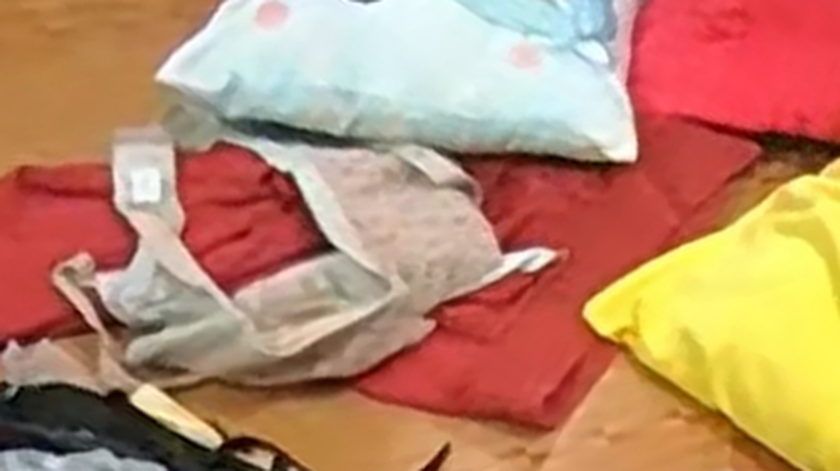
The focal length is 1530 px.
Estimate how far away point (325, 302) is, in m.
0.913
